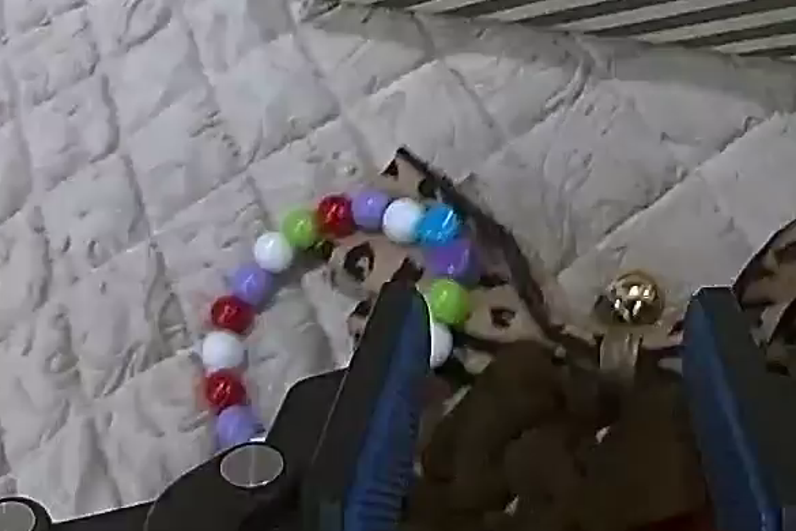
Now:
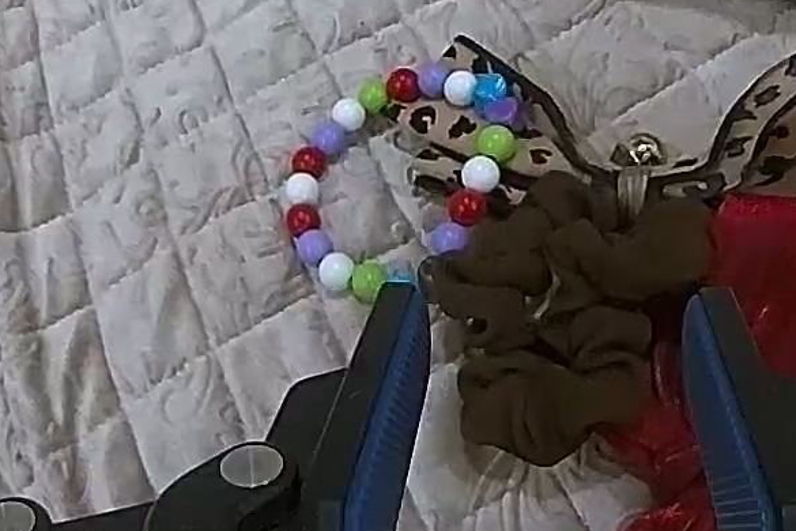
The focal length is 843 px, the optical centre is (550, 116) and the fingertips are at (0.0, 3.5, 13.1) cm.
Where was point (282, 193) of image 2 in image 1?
[202, 350]
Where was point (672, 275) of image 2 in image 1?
[661, 508]
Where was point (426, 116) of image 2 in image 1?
[363, 258]
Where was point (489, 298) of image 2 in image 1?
out of view
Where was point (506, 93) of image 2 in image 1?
[458, 232]
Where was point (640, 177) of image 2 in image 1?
[629, 344]
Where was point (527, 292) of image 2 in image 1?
[485, 510]
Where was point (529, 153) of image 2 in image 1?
[489, 311]
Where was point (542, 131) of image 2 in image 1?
[504, 279]
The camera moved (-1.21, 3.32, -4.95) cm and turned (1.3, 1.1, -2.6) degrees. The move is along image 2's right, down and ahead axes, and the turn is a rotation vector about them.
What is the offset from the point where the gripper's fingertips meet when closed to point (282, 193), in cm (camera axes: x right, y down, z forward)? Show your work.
Match in image 1: (202, 350)
Lens distortion: too large to triangulate
Estimated depth ≈ 22.8 cm
Right of the camera ≈ -7.5 cm
Down from the camera ≈ 2.2 cm
Offset = (right, down, depth) − fingertips = (-7.5, 2.2, 22.8) − (0.0, 3.5, 13.1) = (-7.5, -1.3, 9.7) cm
Between the fingers? no
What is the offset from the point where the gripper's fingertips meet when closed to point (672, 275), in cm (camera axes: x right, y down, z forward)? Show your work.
Match in image 1: (661, 508)
Lens distortion: too large to triangulate
Estimated depth ≈ 17.4 cm
Right of the camera = (x − centre x) × depth / focal length = (672 − 550) × 17.4 / 843 = 2.5 cm
Down from the camera = (y − centre y) × depth / focal length = (275 − 116) × 17.4 / 843 = 3.3 cm
Offset = (right, down, depth) − fingertips = (2.5, 3.3, 17.4) − (0.0, 3.5, 13.1) = (2.5, -0.2, 4.3) cm
Between the fingers? no
